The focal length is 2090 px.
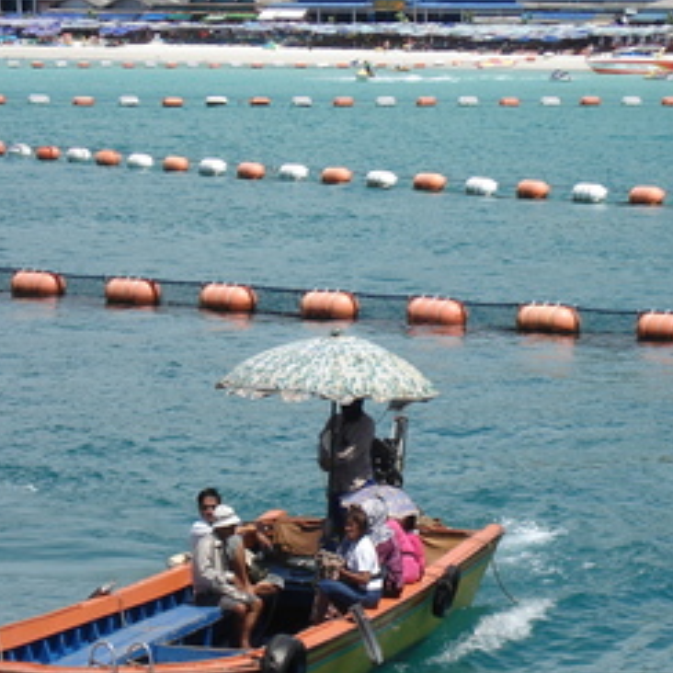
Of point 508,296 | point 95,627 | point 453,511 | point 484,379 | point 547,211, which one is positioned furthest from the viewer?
point 547,211

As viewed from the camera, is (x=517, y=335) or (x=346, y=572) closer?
(x=346, y=572)

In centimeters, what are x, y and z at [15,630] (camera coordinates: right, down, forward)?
(-285, 261, 1861)

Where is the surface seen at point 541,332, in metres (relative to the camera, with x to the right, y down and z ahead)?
(4.00, -0.08, 40.64)

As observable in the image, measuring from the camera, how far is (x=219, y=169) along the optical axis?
7420 cm

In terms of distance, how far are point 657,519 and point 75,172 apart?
51740 mm

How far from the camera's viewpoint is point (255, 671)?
18.9 metres

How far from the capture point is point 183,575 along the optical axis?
68.5 ft

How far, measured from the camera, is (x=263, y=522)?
2178 cm

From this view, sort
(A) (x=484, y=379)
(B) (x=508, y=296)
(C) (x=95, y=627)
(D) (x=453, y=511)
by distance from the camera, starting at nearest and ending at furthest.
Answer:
1. (C) (x=95, y=627)
2. (D) (x=453, y=511)
3. (A) (x=484, y=379)
4. (B) (x=508, y=296)

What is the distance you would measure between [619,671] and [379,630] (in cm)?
279

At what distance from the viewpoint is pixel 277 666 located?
62.1 feet

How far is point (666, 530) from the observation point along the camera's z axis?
1061 inches

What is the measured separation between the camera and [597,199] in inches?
2621

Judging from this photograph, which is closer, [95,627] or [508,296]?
[95,627]

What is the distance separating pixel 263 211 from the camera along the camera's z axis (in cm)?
6439

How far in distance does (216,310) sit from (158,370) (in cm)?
620

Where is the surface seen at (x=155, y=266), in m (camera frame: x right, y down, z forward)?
(-4.49, -1.75, 52.03)

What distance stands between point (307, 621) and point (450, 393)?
14.4 meters

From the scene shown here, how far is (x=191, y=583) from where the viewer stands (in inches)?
803

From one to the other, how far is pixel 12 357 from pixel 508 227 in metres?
25.4

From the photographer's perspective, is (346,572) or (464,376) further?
(464,376)

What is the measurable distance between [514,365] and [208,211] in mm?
27951
